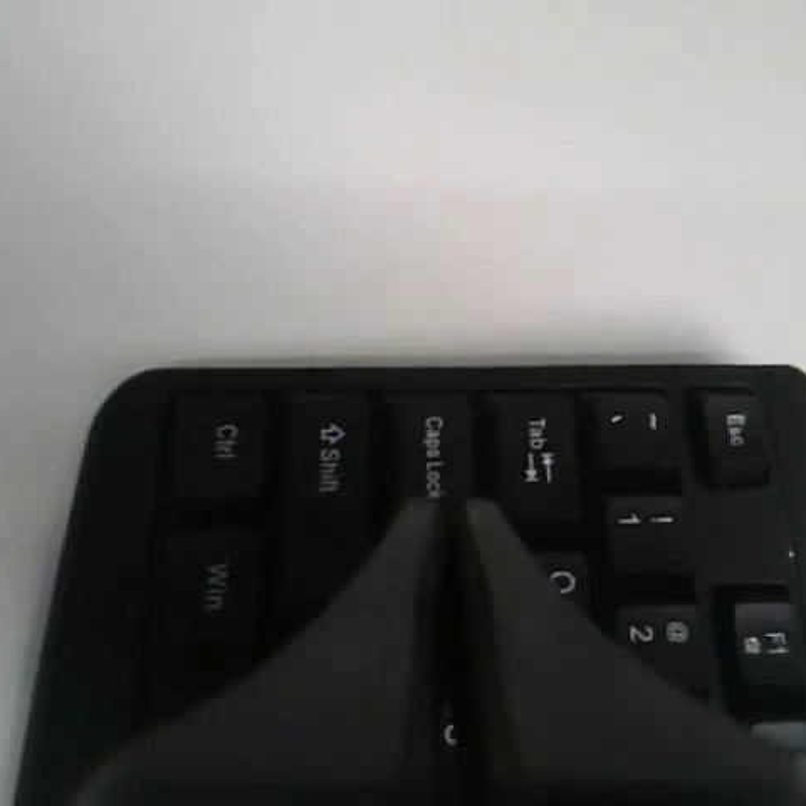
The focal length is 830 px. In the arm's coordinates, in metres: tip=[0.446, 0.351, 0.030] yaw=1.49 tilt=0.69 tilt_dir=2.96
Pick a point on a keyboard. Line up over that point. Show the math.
Keyboard: pixel (665, 491)
Where the gripper would land: (424, 614)
Gap right in the image ≈ 0.042 m
Gap up in the image ≈ 0.021 m
Image right, in the arm's axes = (cos(yaw), sin(yaw)) = (cos(1.49), sin(1.49)) = (0.081, 0.997)
Image up, in the arm's axes = (-sin(yaw), cos(yaw)) = (-0.997, 0.081)
Move = gap right × image right + gap up × image up = 0.042 × (0.081, 0.997) + 0.021 × (-0.997, 0.081) = (-0.018, 0.044) m
Target = tip + move = (0.446, 0.351) + (-0.018, 0.044) = (0.428, 0.395) m
Length of the move = √((-0.018)² + 0.044²) = 0.048 m
Lined up already (within 0.02 m)? 0.048 ≥ 0.02, so no
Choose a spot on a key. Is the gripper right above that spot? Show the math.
Key: pixel (217, 435)
Where the gripper would land: (424, 614)
Gap right in the image ≈ -0.039 m
Gap up in the image ≈ 0.029 m
Image right, in the arm's axes = (cos(yaw), sin(yaw)) = (cos(1.49), sin(1.49)) = (0.081, 0.997)
Image up, in the arm's axes = (-sin(yaw), cos(yaw)) = (-0.997, 0.081)
Move = gap right × image right + gap up × image up = -0.039 × (0.081, 0.997) + 0.029 × (-0.997, 0.081) = (-0.032, -0.037) m
Target = tip + move = (0.446, 0.351) + (-0.032, -0.037) = (0.414, 0.314) m
Length of the move = √((-0.032)² + (-0.037)²) = 0.049 m
Lined up (within 0.02 m)? 0.049 ≥ 0.02, so no
